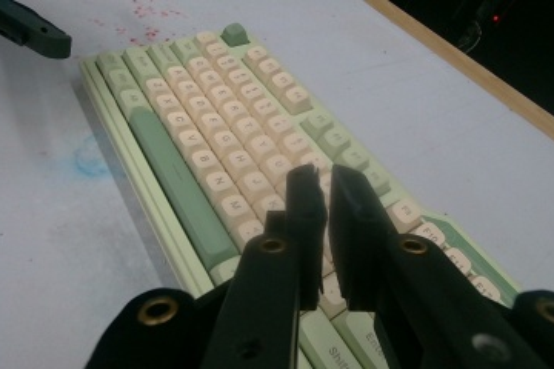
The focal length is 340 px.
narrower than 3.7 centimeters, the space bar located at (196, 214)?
yes

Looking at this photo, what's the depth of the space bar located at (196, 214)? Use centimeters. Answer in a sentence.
From the lens, the space bar located at (196, 214) is about 18 centimeters away.

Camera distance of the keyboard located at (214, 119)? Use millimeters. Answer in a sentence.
From the lens, the keyboard located at (214, 119) is about 222 millimeters away.

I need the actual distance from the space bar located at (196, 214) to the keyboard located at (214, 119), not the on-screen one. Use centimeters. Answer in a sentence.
The space bar located at (196, 214) and the keyboard located at (214, 119) sit about 7 centimeters from each other.

